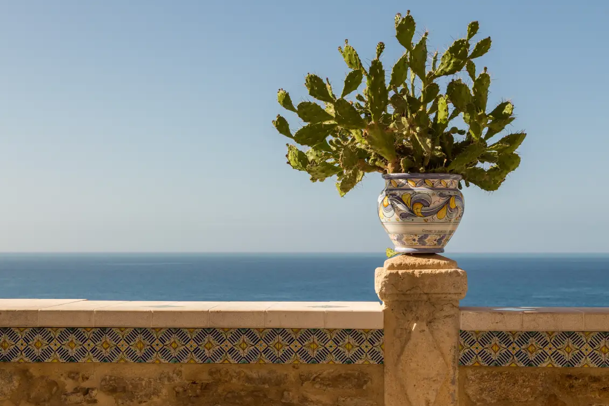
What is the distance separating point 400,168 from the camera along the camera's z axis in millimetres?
3903

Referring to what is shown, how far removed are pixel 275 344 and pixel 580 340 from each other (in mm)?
1569

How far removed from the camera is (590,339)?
367 cm

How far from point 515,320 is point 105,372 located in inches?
85.6

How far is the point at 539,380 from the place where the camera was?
3.71 metres

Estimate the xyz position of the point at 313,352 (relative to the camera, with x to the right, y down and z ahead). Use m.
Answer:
(0.05, 0.78, 3.67)

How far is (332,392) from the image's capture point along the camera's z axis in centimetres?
370

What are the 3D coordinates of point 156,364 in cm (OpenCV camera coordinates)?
(-79, 86, 370)

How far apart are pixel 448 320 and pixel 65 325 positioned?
2014 millimetres

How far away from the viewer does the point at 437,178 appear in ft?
12.3

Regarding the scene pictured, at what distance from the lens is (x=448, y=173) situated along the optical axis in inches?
149

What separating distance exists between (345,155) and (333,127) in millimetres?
207

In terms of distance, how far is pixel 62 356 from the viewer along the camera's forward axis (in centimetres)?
367

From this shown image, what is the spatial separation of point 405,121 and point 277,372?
1512mm

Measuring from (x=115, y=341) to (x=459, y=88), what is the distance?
7.48ft

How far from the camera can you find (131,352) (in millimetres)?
3671

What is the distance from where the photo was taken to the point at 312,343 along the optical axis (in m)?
3.67

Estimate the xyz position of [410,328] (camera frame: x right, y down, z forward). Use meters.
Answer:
(0.55, 0.65, 3.65)
